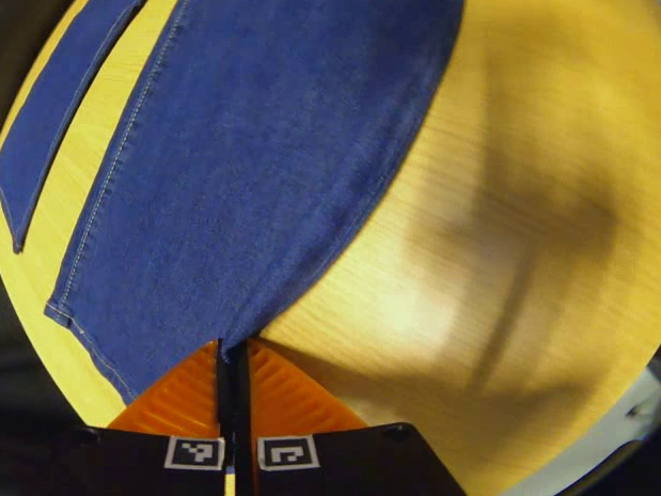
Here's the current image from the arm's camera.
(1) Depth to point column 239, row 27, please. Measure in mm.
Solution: Approximately 146 mm.
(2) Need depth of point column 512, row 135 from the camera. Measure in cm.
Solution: Approximately 10.6 cm.
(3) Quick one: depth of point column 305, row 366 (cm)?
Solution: Approximately 13.0 cm.
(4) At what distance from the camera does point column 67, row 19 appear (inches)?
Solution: Approximately 11.9 in.
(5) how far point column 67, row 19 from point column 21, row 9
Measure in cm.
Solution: Approximately 9.1 cm.
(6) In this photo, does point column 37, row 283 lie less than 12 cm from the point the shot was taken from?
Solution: No.
